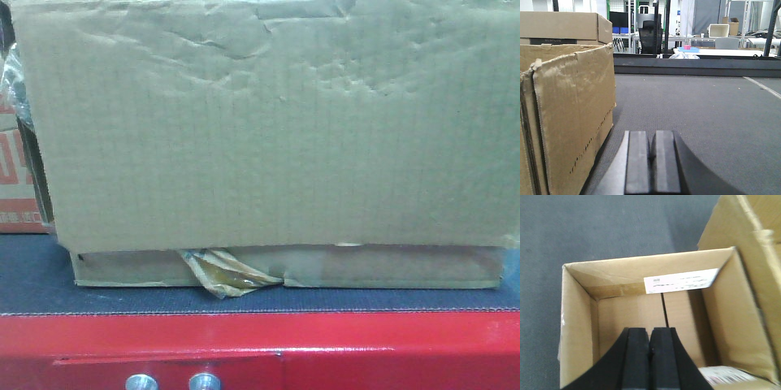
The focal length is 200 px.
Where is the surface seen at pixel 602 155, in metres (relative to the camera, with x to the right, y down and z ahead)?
(-0.090, 0.120, 0.379)

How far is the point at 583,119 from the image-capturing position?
28.4 cm

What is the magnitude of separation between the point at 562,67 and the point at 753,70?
88.0cm

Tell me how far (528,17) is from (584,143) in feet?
2.805

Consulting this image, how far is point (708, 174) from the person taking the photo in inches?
2.99

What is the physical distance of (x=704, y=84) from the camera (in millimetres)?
862

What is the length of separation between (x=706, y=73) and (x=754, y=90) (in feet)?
0.888

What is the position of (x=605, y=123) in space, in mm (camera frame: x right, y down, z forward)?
(-91, 65, 403)

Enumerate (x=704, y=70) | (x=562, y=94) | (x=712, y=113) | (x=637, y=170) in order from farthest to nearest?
(x=704, y=70) → (x=712, y=113) → (x=562, y=94) → (x=637, y=170)

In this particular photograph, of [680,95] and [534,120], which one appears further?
[680,95]

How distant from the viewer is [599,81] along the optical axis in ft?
1.176

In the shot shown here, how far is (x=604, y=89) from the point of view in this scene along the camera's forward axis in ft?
1.262

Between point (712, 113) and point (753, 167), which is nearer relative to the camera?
point (753, 167)

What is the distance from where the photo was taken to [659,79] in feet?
3.058

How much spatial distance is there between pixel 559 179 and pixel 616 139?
0.215 metres

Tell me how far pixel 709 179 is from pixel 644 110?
1.702ft

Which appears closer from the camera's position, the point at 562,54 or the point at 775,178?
the point at 775,178

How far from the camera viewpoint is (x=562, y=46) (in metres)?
0.408

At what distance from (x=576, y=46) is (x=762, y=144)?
42.6cm

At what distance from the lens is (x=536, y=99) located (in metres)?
0.173

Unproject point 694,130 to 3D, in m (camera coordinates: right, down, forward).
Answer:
(0.103, 0.093, 0.477)

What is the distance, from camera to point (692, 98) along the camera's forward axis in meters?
0.685

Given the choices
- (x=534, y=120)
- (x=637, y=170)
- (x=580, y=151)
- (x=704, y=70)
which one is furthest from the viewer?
(x=704, y=70)
